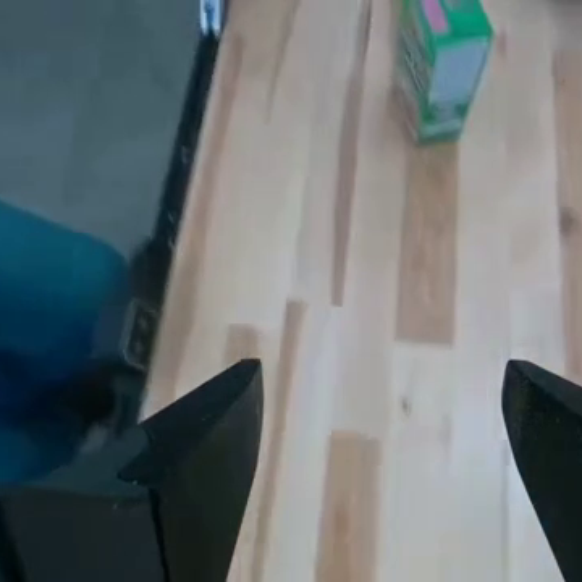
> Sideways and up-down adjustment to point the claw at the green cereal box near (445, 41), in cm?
6 right; 9 up
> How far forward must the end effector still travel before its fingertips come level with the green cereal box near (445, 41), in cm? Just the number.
30
